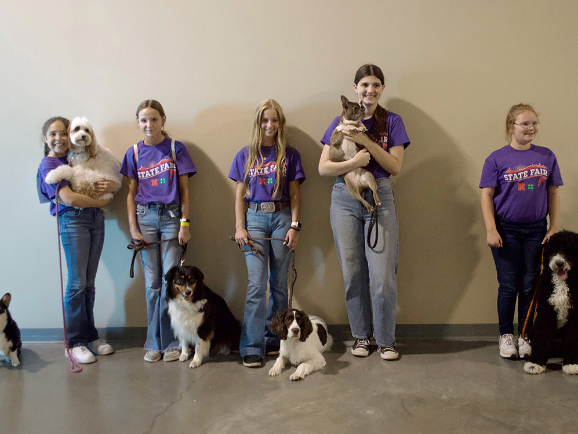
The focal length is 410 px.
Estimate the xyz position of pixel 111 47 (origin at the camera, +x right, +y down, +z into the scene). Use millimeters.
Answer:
(-1231, -1173, 2811)

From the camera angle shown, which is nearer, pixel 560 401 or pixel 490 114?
pixel 560 401

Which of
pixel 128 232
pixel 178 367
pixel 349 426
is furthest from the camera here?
pixel 128 232

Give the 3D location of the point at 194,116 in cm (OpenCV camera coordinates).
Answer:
(-66, -69, 284)

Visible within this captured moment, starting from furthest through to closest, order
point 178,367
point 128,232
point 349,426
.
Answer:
point 128,232 → point 178,367 → point 349,426

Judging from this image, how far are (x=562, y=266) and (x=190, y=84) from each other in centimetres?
252

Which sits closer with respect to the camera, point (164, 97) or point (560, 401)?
point (560, 401)

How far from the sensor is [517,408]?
1.94 metres

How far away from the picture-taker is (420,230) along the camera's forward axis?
113 inches

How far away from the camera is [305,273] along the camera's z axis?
2.90 meters

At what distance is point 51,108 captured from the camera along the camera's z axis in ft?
9.44

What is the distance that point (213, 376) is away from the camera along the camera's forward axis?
7.68 ft

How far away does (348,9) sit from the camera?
2.73 meters

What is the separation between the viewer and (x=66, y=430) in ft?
6.04

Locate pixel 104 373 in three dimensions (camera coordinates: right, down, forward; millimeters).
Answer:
(-1100, 935, 2422)

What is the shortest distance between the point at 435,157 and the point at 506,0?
3.60 feet

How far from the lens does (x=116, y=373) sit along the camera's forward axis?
2417 millimetres

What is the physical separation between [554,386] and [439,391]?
1.93 ft

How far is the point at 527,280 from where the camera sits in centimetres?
252

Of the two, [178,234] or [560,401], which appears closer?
[560,401]

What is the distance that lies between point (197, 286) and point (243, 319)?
0.38m

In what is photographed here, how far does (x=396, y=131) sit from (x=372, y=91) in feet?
0.94

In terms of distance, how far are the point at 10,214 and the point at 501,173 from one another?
3.38m
